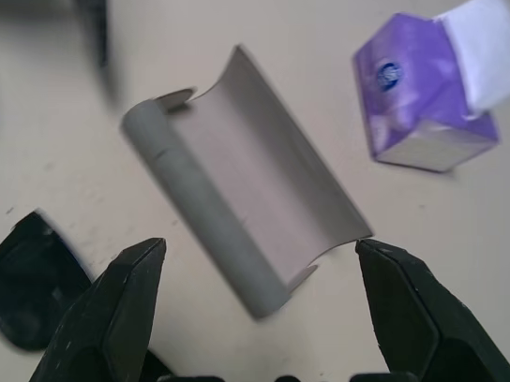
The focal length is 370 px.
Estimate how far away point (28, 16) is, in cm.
23.4
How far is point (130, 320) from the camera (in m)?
0.091
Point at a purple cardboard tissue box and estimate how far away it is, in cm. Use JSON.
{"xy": [422, 125], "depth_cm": 29.7}
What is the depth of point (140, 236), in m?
0.224
